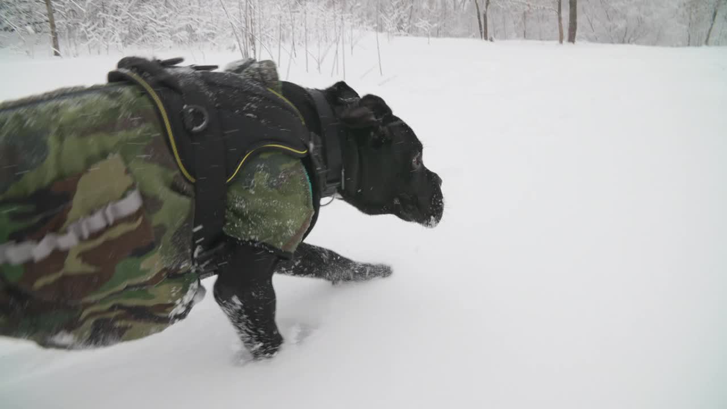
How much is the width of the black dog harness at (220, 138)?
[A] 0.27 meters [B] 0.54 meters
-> A
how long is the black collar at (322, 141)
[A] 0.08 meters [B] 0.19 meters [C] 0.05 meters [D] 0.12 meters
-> B
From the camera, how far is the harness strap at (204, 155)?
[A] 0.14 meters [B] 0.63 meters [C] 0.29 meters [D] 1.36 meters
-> B
